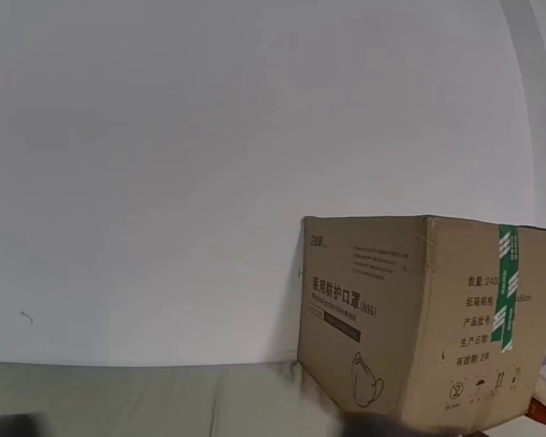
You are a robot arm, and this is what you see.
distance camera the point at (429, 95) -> Roughly 135.3 cm from the viewpoint.
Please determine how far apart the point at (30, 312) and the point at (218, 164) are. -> Close to 78.0 cm.
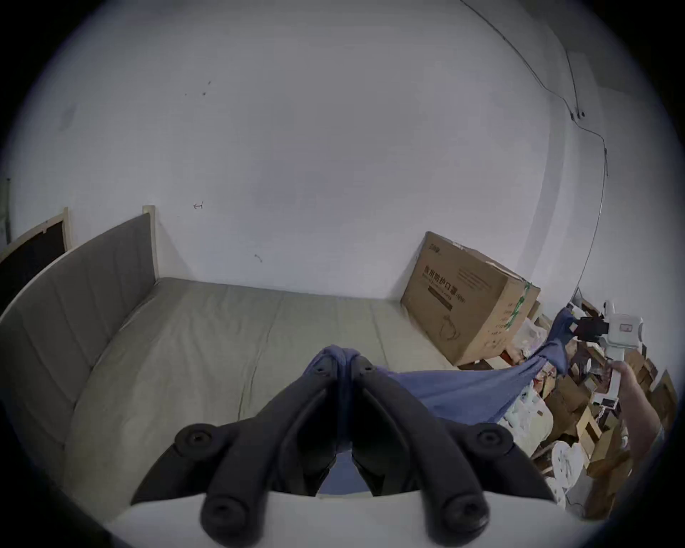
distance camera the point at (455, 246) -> Roughly 94.7 cm from the viewpoint.
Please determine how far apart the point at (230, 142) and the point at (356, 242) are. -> Close to 79.2 cm.
